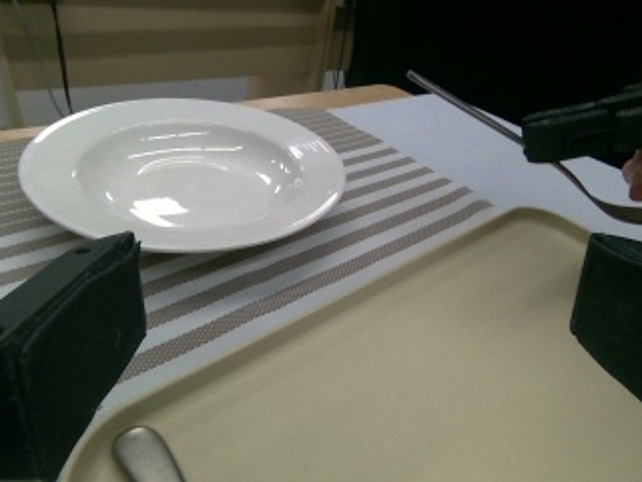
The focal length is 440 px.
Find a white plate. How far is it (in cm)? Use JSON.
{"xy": [203, 175], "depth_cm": 34.0}
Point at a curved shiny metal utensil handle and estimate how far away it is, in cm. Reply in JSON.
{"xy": [141, 448], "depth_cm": 16.6}
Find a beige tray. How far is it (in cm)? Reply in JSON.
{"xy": [434, 382], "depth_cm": 21.8}
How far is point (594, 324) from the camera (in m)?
0.086
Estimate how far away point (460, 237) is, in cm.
31.1
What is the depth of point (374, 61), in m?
1.590
